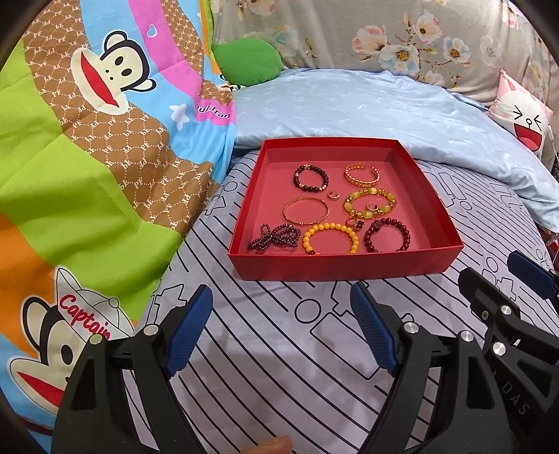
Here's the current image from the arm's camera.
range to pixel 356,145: 13 in
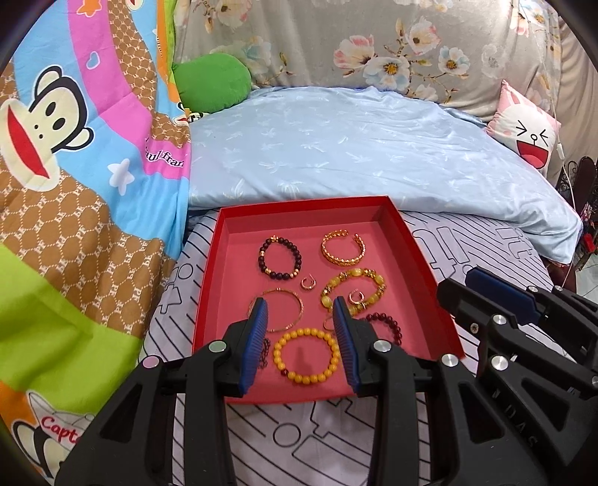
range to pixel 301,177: 14 in
